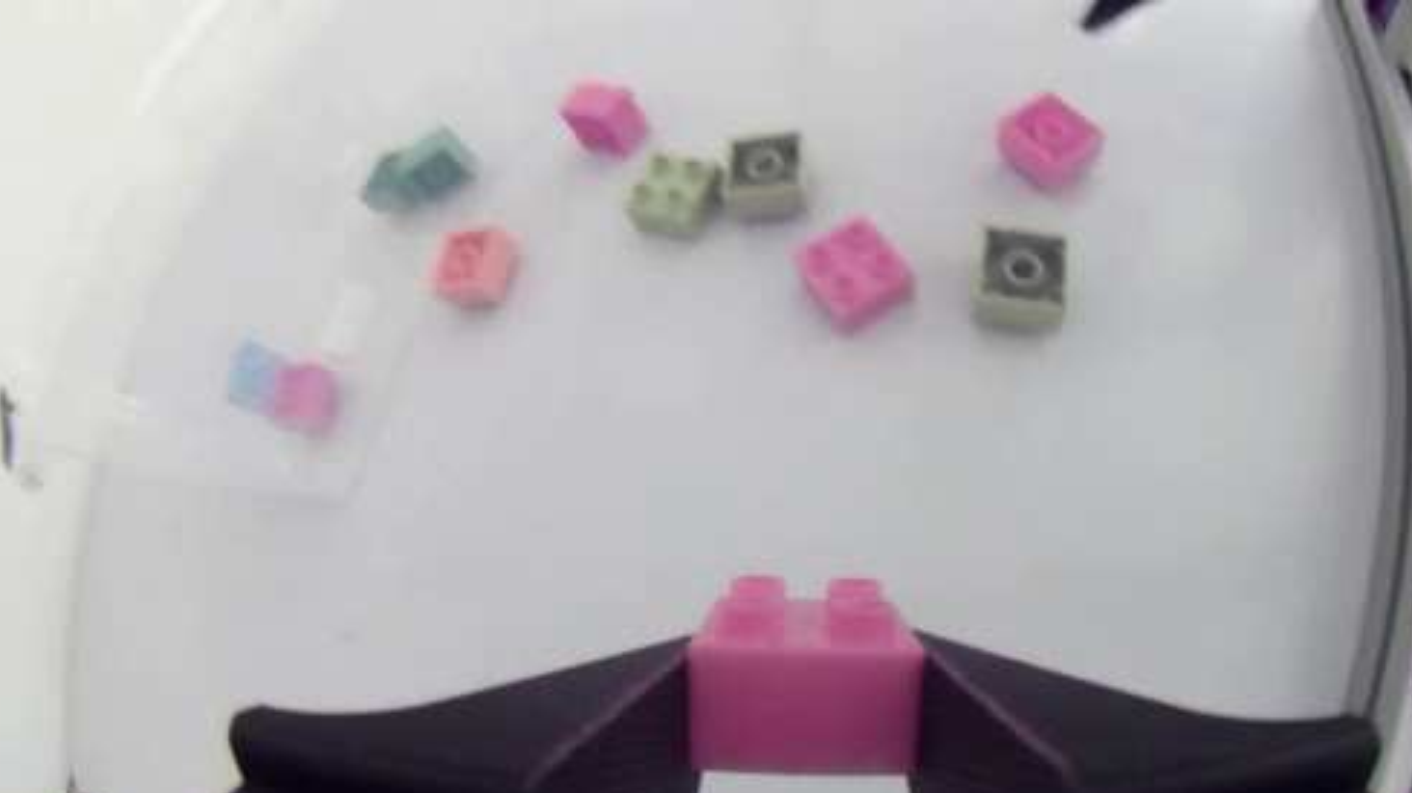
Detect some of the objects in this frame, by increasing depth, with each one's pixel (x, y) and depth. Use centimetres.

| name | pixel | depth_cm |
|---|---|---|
| light blue toy brick | [253, 374] | 19.2 |
| teal toy brick | [1022, 276] | 21.6 |
| teal toy brick | [765, 175] | 23.7 |
| teal toy brick | [675, 195] | 24.3 |
| teal toy brick | [438, 163] | 27.4 |
| teal toy brick | [386, 189] | 28.1 |

